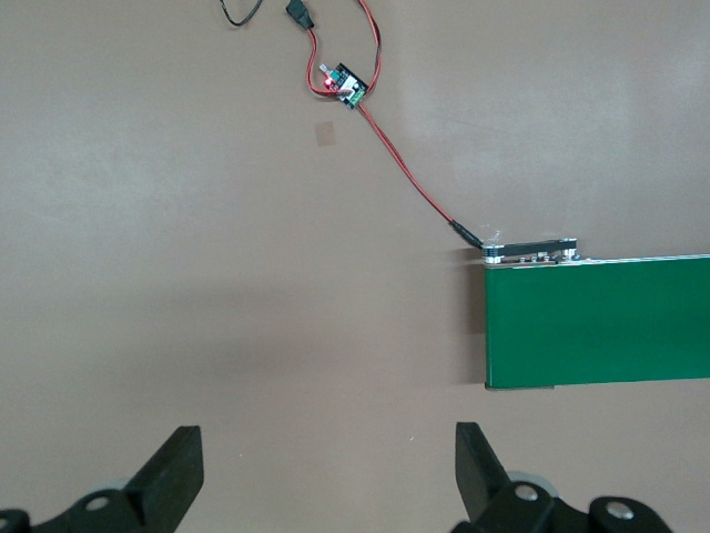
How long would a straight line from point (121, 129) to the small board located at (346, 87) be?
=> 0.303 m
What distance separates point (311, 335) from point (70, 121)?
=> 0.429 m
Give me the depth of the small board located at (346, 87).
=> 0.537 m
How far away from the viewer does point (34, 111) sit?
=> 0.565 m
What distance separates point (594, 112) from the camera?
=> 0.538 m
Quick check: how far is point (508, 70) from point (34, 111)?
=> 0.619 m
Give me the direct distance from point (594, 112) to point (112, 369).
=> 0.741 m
